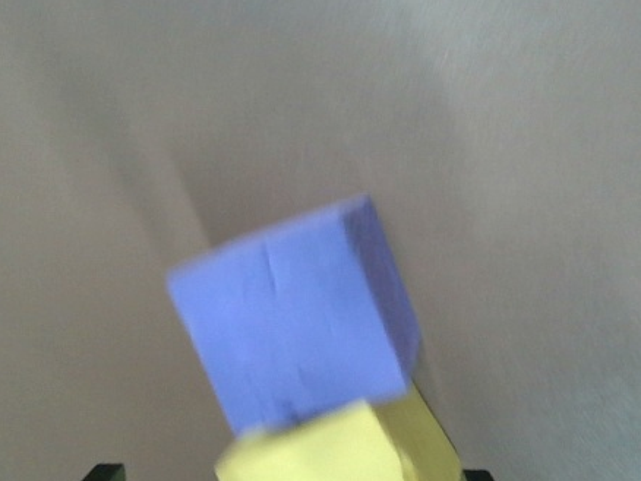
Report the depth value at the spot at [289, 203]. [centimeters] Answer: Around 23.0 centimeters
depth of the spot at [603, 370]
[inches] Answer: Around 8.4 inches
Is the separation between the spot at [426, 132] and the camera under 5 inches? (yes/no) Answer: No
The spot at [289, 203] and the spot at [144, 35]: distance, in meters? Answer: Around 0.087 meters
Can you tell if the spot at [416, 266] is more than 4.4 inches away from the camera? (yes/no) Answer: Yes
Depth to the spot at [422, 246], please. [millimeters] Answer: Around 220 millimeters
